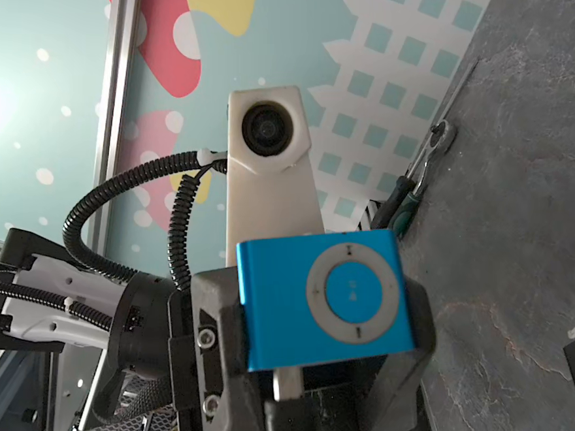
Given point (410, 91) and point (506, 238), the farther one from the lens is point (410, 91).
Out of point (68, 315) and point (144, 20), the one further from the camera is point (144, 20).
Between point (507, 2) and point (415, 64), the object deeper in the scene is point (415, 64).
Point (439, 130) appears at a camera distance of 494mm.
